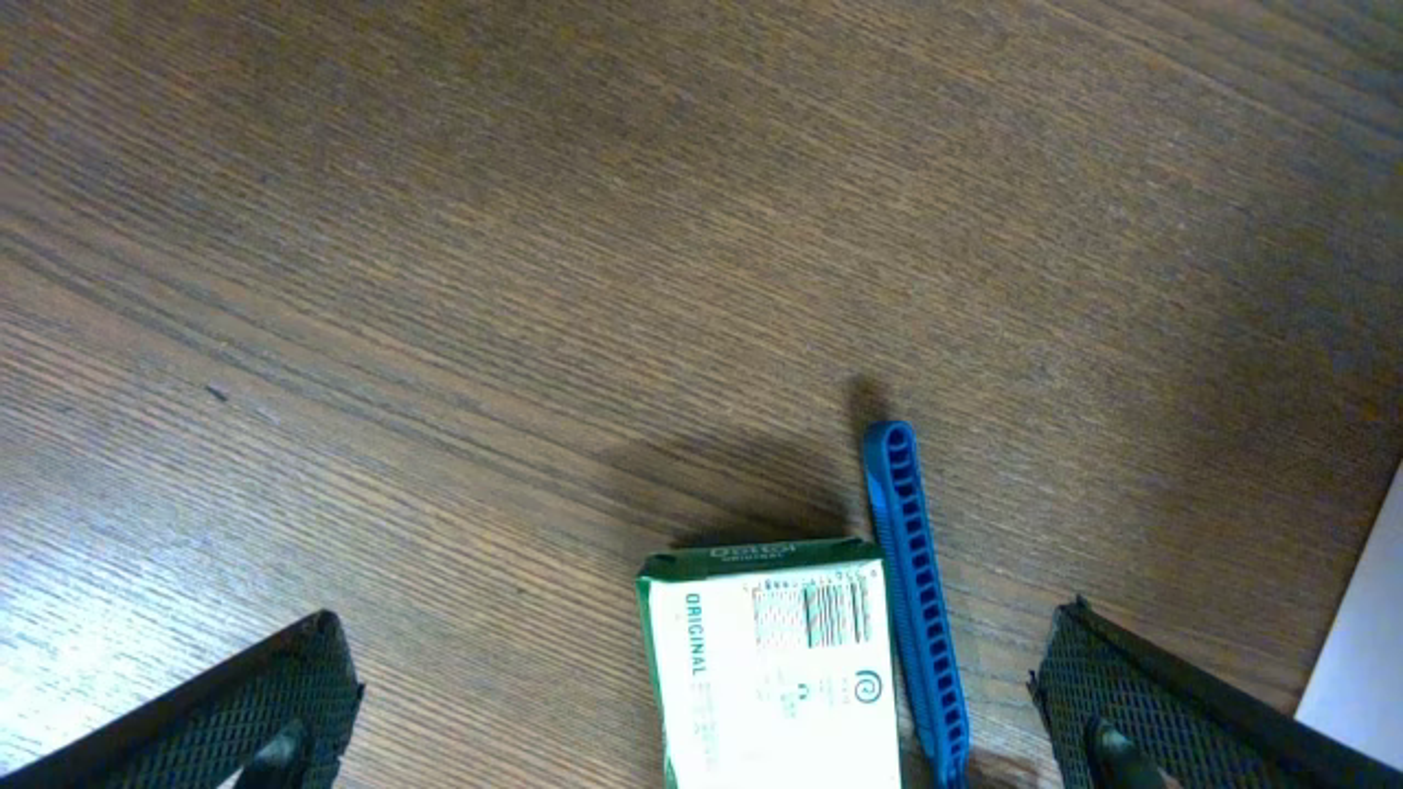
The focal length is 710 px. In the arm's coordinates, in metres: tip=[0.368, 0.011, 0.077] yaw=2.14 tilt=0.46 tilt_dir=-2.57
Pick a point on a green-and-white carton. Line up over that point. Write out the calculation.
Green-and-white carton: pixel (768, 638)
Going straight down, the gripper lands at: (700, 533)
Gap right in the image ~ 0.015 m
Gap up in the image ~ -0.019 m
Image right, in the arm's axes = (cos(yaw), sin(yaw)) = (cos(2.14), sin(2.14)) = (-0.539, 0.842)
Image up, in the arm's axes = (-sin(yaw), cos(yaw)) = (-0.842, -0.539)
Move = gap right * image right + gap up * image up = 0.015 * (-0.539, 0.842) + (-0.019) * (-0.842, -0.539) = (0.008, 0.023) m
Goal = tip + move = (0.368, 0.011) + (0.008, 0.023) = (0.376, 0.034) m
Distance to move = sqrt(0.008**2 + 0.023**2) = 0.024 m
Lined up before moving (within 0.02 m)? 0.024 >= 0.02, so no
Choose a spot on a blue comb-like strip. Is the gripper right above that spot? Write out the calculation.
Blue comb-like strip: pixel (888, 439)
Going straight down, the gripper lands at: (700, 533)
Gap right in the image ~ 0.046 m
Gap up in the image ~ 0.023 m
Image right, in the arm's axes = (cos(yaw), sin(yaw)) = (cos(2.14), sin(2.14)) = (-0.539, 0.842)
Image up, in the arm's axes = (-sin(yaw), cos(yaw)) = (-0.842, -0.539)
Move = gap right * image right + gap up * image up = 0.046 * (-0.539, 0.842) + 0.023 * (-0.842, -0.539) = (-0.044, 0.026) m
Goal = tip + move = (0.368, 0.011) + (-0.044, 0.026) = (0.324, 0.037) m
Distance to move = sqrt((-0.044)**2 + 0.026**2) = 0.051 m
Lined up (within 0.02 m)? 0.051 >= 0.02, so no
